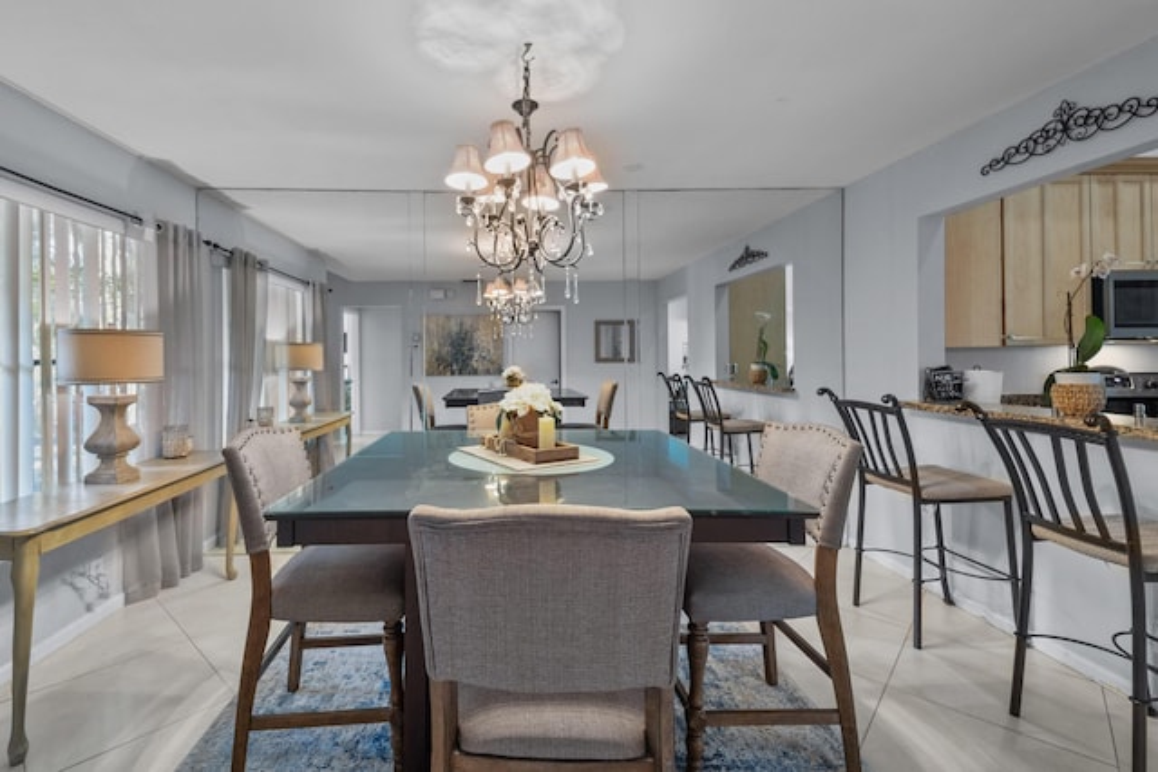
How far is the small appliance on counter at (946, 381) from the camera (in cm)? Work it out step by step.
Opposite edges: (923, 383), (963, 383)
Actual size ≈ 20.8 cm
Size in the image = 963 - 923 = 40 px
Focal length ≈ 620 px
Depth = focal length × actual size / size in the image = 620 × 20.8 / 40 = 322.4 cm
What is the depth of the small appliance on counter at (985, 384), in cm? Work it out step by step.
Opposite edges: (962, 387), (1003, 387)
Actual size ≈ 20.3 cm
Size in the image = 1003 - 962 = 41 px
Depth = focal length × actual size / size in the image = 620 × 20.3 / 41 = 307.0 cm
